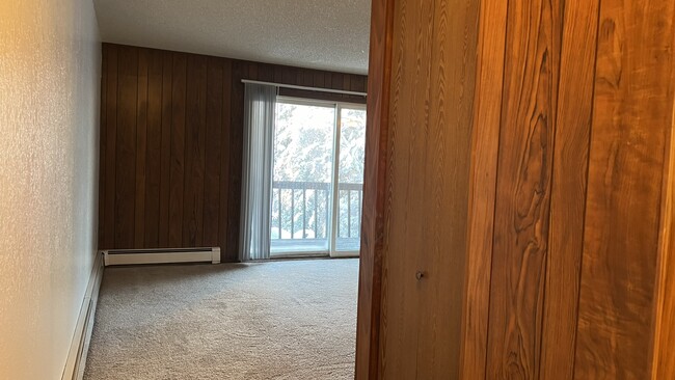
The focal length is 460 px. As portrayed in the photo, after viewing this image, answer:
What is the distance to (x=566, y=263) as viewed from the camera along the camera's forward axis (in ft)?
2.71

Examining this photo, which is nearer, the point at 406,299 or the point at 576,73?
the point at 576,73

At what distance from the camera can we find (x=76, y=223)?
2477mm

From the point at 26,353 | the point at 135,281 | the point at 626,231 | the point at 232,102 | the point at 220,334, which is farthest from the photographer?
the point at 232,102

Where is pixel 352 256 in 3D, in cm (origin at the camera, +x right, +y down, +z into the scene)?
(19, 84, 577)

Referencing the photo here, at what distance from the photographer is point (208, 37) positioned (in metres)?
4.23

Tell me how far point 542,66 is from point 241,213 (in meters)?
4.49

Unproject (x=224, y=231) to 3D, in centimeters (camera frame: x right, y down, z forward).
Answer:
(-125, 46, 514)

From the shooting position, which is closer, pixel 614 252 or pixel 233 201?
pixel 614 252

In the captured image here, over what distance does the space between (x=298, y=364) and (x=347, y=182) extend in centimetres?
334

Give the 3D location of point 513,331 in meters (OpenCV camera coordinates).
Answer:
(0.36, 0.29, 0.95)

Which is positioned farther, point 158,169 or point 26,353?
point 158,169

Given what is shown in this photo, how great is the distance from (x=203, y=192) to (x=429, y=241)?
4.13 metres

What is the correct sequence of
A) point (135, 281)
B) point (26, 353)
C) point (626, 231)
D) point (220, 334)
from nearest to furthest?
point (626, 231) → point (26, 353) → point (220, 334) → point (135, 281)

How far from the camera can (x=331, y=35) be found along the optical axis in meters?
4.04

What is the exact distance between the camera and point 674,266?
0.67m

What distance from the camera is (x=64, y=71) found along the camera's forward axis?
6.33ft

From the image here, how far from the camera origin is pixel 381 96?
4.85 ft

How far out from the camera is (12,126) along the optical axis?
107 cm

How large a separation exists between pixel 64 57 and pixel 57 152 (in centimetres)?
44

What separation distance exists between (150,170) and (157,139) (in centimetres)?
33

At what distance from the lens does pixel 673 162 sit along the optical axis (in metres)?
0.65

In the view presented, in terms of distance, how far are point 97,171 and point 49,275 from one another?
9.88 feet
